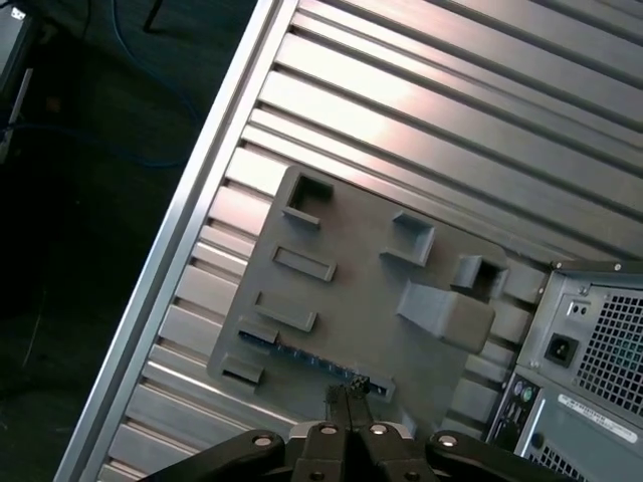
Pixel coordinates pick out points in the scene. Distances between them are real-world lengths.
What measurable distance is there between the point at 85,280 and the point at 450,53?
1194 mm

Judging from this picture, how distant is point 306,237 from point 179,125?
102.4 cm

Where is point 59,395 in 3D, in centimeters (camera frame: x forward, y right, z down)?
(117.0, -77.3, 44.3)

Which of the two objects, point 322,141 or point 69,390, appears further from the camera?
point 69,390

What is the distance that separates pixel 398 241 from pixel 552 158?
168 millimetres

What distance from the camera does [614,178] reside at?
0.372m

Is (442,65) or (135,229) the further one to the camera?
(135,229)

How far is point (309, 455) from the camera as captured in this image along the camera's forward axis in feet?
0.333

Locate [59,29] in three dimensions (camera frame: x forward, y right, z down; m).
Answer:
(1.231, -0.814, -0.679)

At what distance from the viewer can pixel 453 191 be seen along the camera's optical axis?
373 millimetres

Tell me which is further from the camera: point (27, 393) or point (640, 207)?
point (27, 393)

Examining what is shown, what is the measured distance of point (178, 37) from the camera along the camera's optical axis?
48.65 inches

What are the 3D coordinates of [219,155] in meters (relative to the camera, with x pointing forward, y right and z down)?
(0.373, -0.094, -0.086)

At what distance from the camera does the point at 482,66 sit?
0.382 metres

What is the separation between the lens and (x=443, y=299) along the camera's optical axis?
234 mm

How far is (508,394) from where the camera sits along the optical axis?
0.352 metres

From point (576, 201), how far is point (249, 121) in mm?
318

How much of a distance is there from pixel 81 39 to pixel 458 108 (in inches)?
52.61

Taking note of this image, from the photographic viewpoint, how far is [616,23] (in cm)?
37.2

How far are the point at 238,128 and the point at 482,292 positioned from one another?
26.7 cm

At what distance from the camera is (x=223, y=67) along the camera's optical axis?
1227 mm
